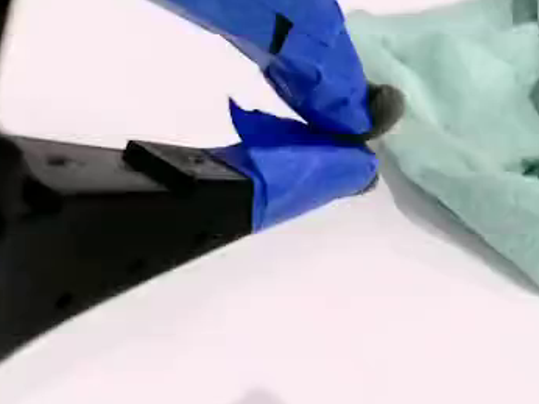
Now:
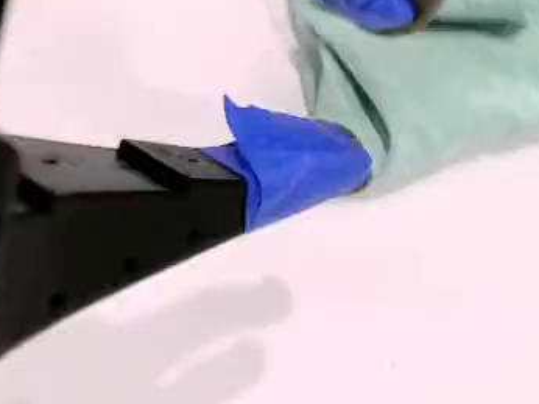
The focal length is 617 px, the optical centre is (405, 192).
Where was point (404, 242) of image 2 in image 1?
[415, 367]
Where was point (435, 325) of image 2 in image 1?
out of view
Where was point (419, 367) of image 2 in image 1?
out of view
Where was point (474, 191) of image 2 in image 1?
[490, 298]
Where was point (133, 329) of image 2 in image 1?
out of view
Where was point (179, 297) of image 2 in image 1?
out of view
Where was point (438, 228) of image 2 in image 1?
[455, 345]
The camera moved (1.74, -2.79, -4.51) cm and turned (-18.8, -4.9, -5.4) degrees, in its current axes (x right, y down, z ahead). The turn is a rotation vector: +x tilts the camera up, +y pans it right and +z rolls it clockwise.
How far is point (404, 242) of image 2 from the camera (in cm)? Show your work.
Match in image 1: (415, 367)
Lens distortion: small
Without the rotation = (415, 367) rotated by (18.8, 4.9, 5.4) degrees = (460, 163)
Parallax in y = 163 − 242 = -79 px
Pixels from centre = 163 − 192 = -29 px
Depth = (focal length × move down − pixels from centre × move ahead) ÷ parallax = (617 × (-2.79) − (-29) × (-4.51)) ÷ (-79) = (-1721.43 − 130.79) ÷ (-79) = -1852.22 ÷ (-79) = 23.4 cm
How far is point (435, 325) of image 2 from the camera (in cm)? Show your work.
Match in image 1: out of view, so can't triangulate
Depth ≈ 22.5 cm
